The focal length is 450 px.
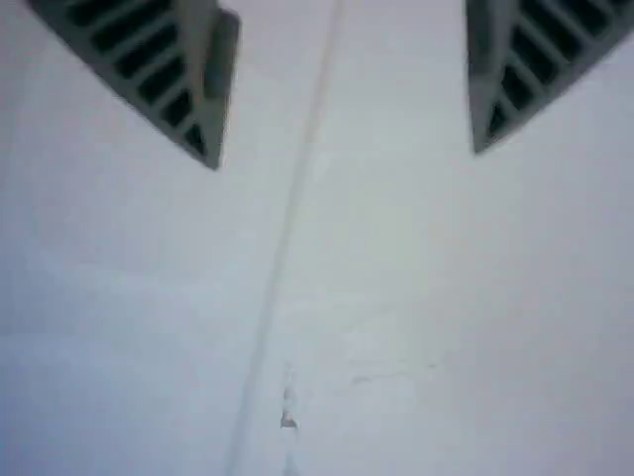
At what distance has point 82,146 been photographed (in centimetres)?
21.2

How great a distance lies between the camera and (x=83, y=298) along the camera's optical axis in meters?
0.213

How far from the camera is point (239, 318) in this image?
213 mm

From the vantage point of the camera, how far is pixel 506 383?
0.697 feet

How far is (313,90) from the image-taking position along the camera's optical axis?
0.212 m

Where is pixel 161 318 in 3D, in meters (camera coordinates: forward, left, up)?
(0.213, 0.068, -0.041)

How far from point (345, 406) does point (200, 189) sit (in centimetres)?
12.3

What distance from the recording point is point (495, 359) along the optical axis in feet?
0.697

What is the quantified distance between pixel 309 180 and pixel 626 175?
0.484ft

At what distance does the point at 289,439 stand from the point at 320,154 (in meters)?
0.136

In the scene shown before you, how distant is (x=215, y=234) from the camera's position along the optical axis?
212mm

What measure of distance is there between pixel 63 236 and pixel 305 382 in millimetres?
133

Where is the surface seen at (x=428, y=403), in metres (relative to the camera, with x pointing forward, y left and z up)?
(0.213, -0.057, -0.080)

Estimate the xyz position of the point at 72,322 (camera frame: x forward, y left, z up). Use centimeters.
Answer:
(21.3, 11.0, -4.3)

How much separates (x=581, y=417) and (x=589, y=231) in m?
0.088

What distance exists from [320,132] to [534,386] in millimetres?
156

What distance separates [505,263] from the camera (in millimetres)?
212

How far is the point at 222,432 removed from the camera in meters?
0.214
